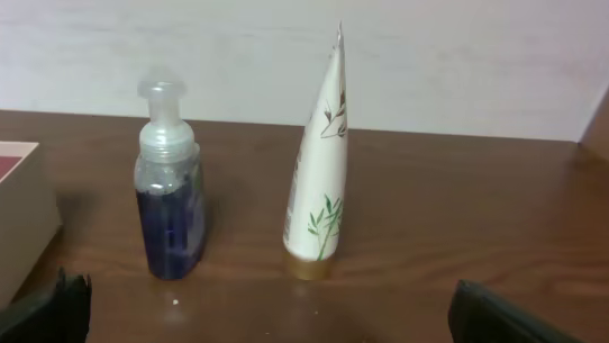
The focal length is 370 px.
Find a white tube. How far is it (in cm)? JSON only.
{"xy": [315, 205], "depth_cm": 27.7}
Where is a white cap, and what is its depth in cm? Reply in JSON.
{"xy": [165, 135], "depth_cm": 27.1}
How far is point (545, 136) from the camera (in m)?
0.62
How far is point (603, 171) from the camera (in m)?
0.54
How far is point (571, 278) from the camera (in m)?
0.34
